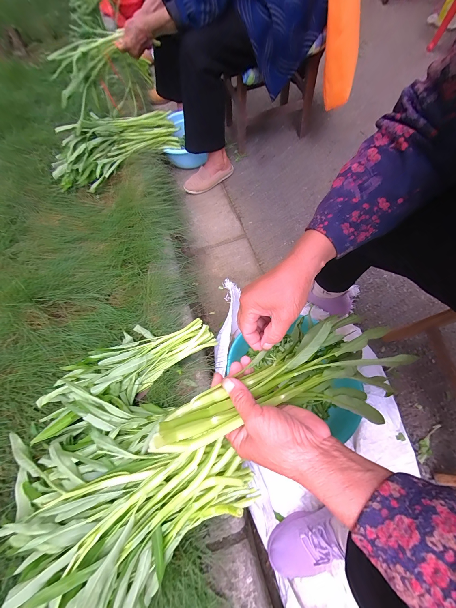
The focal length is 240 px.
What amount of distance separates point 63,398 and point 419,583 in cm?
67.7

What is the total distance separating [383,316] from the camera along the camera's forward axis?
69.8cm

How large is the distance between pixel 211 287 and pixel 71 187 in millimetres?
749

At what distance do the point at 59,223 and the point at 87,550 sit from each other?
0.97 m

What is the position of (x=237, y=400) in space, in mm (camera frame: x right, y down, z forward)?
(10, 97, 239)

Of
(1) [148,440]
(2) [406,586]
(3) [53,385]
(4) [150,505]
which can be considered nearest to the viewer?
(2) [406,586]

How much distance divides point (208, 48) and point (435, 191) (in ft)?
2.53

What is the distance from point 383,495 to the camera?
6.79 inches

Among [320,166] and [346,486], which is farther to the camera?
[320,166]

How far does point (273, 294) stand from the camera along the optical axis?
0.865 ft

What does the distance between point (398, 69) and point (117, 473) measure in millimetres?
2257

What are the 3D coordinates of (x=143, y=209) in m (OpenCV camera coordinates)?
(-0.272, -0.302, 0.756)

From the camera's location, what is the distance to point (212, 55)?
2.285 ft

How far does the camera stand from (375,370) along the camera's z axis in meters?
0.58

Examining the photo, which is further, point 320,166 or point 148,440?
point 320,166

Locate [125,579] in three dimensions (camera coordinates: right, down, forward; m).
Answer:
(-0.158, 0.422, 0.364)

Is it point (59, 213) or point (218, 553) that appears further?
point (59, 213)

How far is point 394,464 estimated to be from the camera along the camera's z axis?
54.0 centimetres

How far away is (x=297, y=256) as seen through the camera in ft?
0.88

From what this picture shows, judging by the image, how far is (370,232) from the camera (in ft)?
0.90

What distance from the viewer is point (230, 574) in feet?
1.32

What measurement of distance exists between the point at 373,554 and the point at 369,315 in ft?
2.11

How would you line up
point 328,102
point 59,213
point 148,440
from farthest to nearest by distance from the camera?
point 59,213
point 328,102
point 148,440
